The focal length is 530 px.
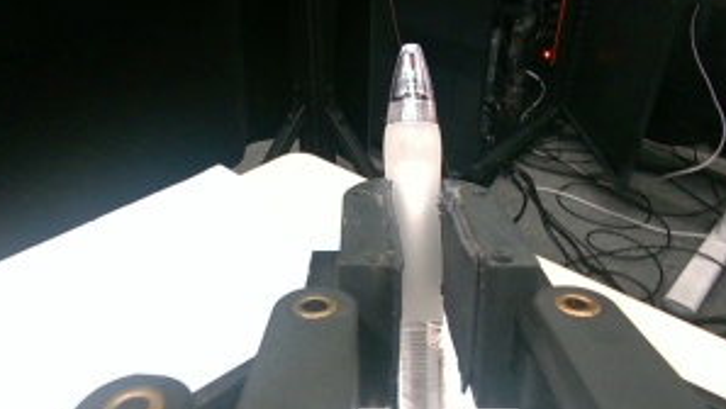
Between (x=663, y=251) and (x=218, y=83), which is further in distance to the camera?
(x=663, y=251)

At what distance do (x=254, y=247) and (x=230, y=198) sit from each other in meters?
0.073

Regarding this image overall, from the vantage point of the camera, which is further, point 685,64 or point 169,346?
point 685,64

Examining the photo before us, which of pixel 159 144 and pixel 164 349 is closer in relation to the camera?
pixel 164 349

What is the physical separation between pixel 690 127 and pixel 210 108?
5.037 ft

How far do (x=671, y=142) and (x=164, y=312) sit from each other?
6.241ft

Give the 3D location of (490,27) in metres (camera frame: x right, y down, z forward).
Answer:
(0.334, -0.463, 1.370)

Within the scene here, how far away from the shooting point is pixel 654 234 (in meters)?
1.387

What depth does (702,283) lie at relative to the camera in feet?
3.941

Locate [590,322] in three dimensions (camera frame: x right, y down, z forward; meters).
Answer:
(0.027, 0.014, 0.062)

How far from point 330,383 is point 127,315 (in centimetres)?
31.8

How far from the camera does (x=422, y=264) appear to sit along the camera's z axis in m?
0.102

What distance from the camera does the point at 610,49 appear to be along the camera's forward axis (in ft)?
5.020

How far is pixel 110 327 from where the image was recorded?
32.5cm

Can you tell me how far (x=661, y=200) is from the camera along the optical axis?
1.528m

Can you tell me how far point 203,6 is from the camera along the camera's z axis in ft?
3.539

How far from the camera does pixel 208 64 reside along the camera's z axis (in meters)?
1.137

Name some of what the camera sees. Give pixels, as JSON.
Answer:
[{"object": "frosted white pen", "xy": [412, 147]}]
